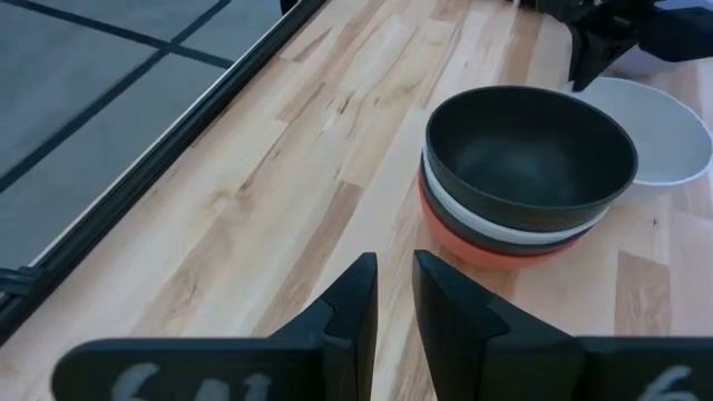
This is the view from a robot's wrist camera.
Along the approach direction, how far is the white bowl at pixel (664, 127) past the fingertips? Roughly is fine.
11 in
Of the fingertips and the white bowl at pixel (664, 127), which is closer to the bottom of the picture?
the fingertips
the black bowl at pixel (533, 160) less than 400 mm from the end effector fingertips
yes
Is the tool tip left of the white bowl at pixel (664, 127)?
yes
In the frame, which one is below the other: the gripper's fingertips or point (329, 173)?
the gripper's fingertips
